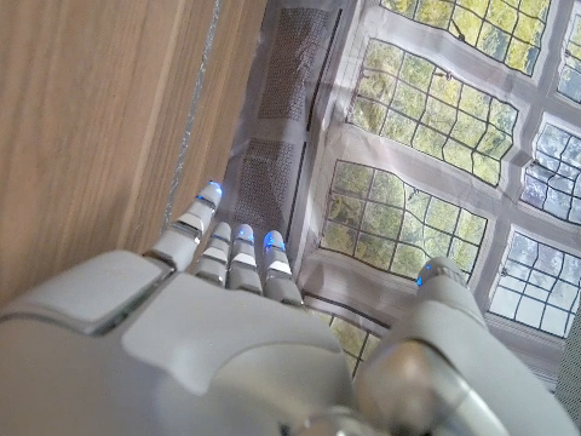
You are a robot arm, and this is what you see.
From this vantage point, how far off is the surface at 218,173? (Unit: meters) I'd say 0.488 meters.
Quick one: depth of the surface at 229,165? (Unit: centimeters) Close to 55.5 centimeters.
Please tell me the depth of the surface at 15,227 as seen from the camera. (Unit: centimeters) The camera is 11.2 centimeters from the surface at 15,227.
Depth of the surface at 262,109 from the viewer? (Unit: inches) About 21.6 inches.
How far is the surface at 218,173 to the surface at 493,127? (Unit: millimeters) 551 millimeters
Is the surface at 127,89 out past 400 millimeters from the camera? nope
